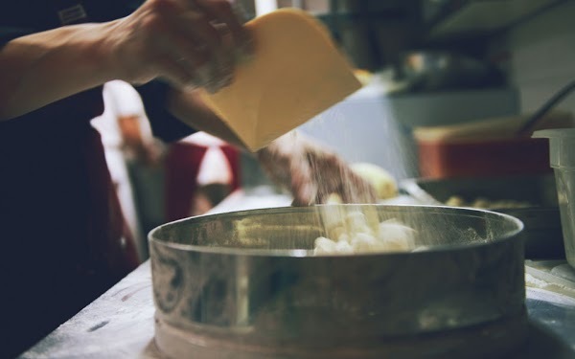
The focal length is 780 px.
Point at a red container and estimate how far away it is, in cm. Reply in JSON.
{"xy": [485, 147], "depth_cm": 122.8}
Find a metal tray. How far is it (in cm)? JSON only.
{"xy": [505, 189], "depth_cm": 108.5}
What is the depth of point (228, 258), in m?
0.59
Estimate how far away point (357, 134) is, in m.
1.64
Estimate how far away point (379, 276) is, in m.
0.58
